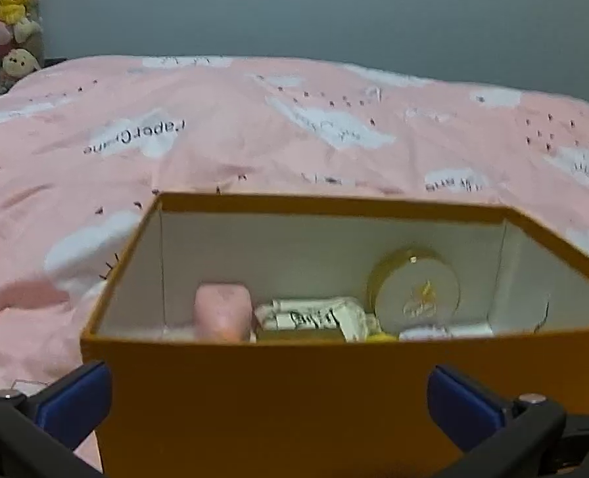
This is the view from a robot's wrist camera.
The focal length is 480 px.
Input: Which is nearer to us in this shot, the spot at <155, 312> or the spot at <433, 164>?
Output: the spot at <155, 312>
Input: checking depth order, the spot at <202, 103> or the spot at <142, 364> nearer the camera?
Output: the spot at <142, 364>
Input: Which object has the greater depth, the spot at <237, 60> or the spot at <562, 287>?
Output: the spot at <237, 60>
